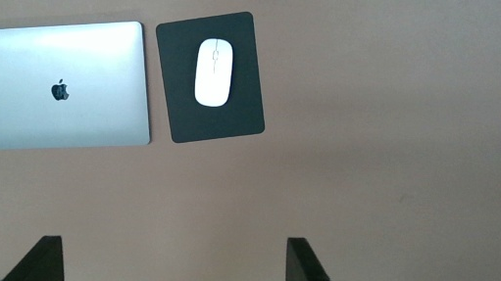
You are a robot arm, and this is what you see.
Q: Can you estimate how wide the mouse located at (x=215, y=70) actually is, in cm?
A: approximately 5.8 cm
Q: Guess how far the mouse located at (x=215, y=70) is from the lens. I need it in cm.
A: approximately 62.7 cm
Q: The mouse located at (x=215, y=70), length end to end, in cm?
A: approximately 11.2 cm
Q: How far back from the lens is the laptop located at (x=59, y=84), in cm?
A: approximately 65.6 cm
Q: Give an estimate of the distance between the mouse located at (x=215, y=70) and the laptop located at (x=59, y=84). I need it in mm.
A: approximately 270 mm
